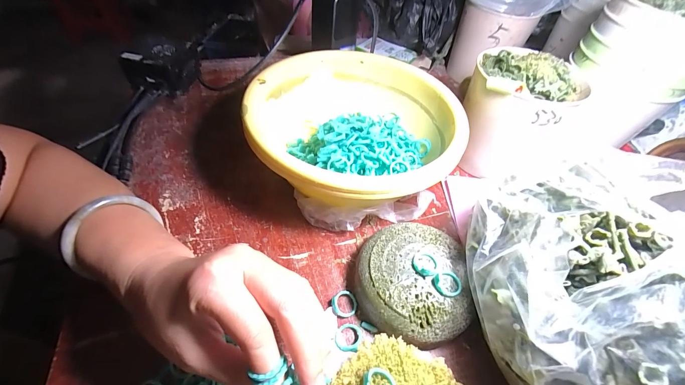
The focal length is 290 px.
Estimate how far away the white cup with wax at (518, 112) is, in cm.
33.4
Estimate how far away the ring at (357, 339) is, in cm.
24.2
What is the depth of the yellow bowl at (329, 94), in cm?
33.8
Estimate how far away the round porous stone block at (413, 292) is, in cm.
26.0
